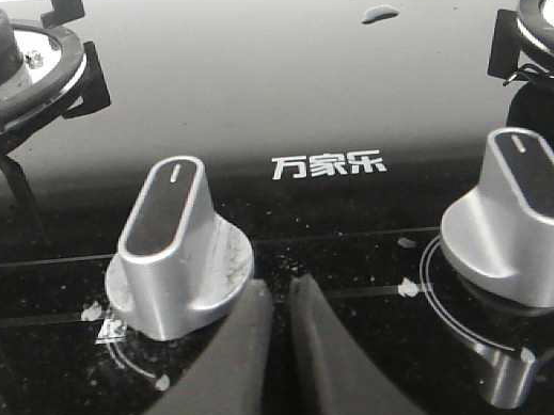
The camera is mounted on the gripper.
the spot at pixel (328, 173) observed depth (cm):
22.2
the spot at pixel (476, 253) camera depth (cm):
15.6
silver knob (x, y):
(176, 242)
